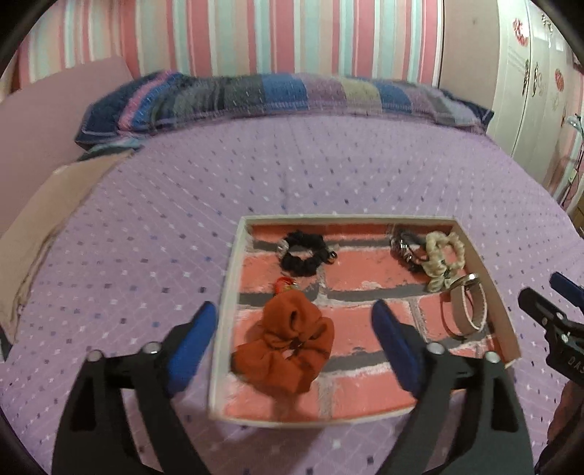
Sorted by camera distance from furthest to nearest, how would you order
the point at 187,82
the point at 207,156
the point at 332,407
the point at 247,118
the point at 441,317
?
the point at 187,82
the point at 247,118
the point at 207,156
the point at 441,317
the point at 332,407

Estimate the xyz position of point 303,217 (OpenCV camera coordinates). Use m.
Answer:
(0.015, -0.029, 0.297)

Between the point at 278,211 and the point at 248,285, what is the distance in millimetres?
147

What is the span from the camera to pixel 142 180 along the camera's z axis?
0.459 m

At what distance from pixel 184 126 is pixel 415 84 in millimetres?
1384

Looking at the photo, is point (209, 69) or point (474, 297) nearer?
point (474, 297)

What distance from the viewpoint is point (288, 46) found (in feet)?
3.407

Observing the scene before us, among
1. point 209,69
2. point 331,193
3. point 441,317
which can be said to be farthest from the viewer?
point 209,69

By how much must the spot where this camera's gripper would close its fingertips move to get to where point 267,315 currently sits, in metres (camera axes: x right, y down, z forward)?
(-0.020, 0.027, 0.046)

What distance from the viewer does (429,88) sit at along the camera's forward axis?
100.4 cm

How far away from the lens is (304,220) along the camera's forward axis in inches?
11.75

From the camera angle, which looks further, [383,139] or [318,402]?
[383,139]

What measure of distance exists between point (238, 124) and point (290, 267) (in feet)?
2.183

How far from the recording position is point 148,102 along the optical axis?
0.743 m

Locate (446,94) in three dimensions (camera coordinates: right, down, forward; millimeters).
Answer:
(1064, -997, 1030)

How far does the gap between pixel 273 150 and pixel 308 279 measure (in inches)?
15.20

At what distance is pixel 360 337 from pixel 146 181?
1.797 ft

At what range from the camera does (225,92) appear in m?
0.752

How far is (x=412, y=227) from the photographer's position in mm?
303

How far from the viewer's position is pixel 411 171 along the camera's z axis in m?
0.460

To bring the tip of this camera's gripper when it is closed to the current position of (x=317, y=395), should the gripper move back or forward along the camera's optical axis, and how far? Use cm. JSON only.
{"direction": "forward", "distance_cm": 4.0}

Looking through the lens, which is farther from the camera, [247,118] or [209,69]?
[209,69]

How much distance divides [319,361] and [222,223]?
253 mm

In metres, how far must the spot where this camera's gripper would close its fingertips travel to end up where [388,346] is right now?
0.063

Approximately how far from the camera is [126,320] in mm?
212

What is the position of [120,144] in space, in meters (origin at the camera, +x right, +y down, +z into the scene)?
(-0.700, -0.389, 0.654)

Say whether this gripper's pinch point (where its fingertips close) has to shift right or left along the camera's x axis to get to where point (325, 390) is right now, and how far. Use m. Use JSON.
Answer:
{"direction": "right", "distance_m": 0.030}
